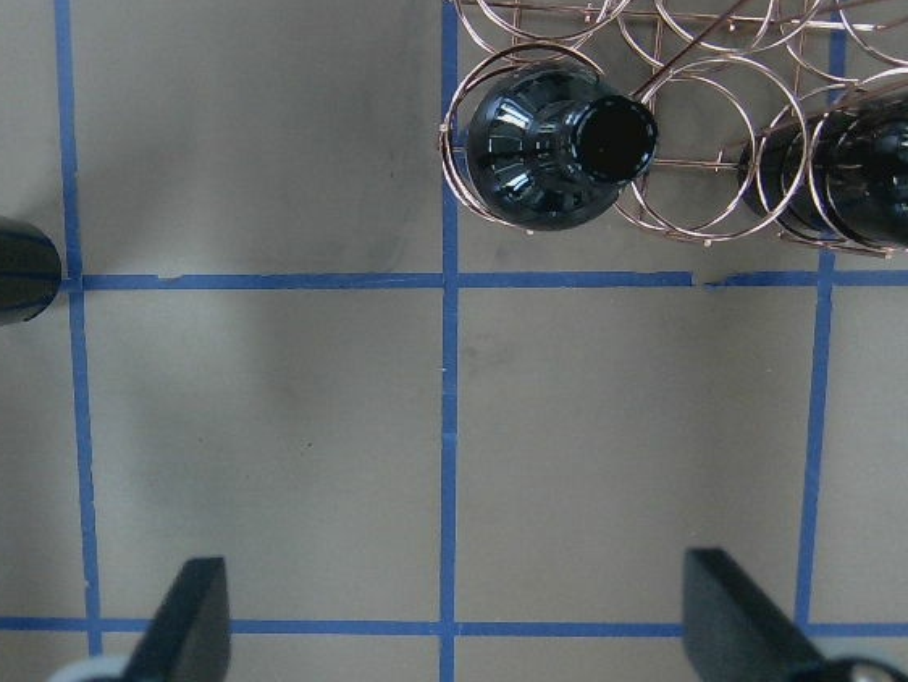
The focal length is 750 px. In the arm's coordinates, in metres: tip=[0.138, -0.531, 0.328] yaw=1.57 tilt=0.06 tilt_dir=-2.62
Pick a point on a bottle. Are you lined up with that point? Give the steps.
Bottle: at (558, 141)
Where the gripper would land: (430, 352)
Error right in the image ≈ 0.040 m
Error up in the image ≈ 0.100 m
Image right, in the arm's axes = (cos(yaw), sin(yaw)) = (cos(1.57), sin(1.57)) = (0.001, 1.000)
Image up, in the arm's axes = (-sin(yaw), cos(yaw)) = (-1.000, 0.001)
Move = error right * image right + error up * image up = 0.040 * (0.001, 1.000) + 0.100 * (-1.000, 0.001) = (-0.100, 0.040) m
Goal = tip + move = (0.138, -0.531) + (-0.100, 0.040) = (0.038, -0.491) m
Length of the move = sqrt((-0.100)^2 + 0.040^2) = 0.108 m
Lined up (within 0.02 m)? 0.108 >= 0.02, so no
